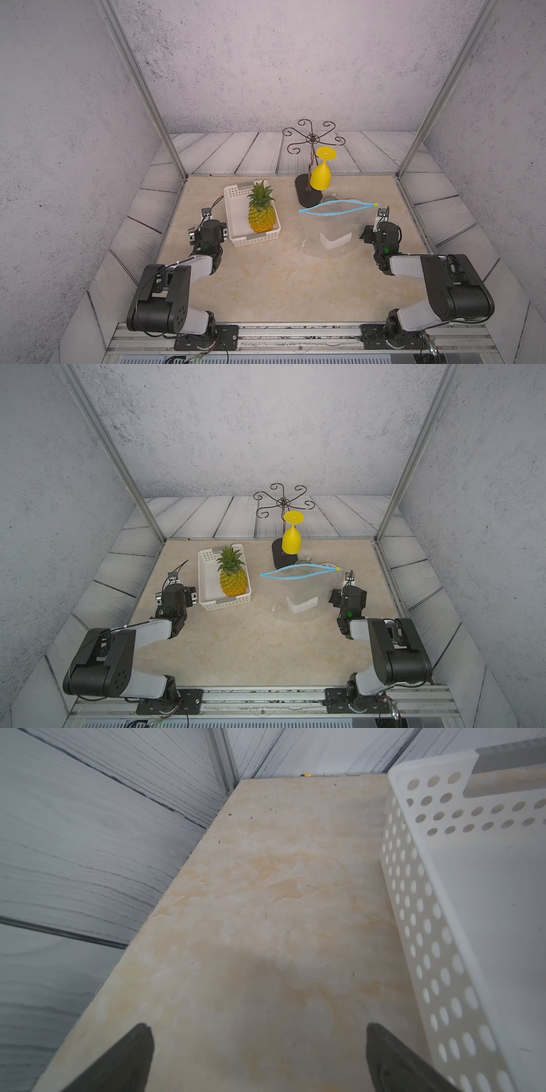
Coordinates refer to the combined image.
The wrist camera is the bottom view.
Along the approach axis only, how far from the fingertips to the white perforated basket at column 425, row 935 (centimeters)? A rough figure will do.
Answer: 5 centimeters
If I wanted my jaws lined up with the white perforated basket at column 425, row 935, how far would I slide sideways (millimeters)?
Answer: right: 105 millimeters
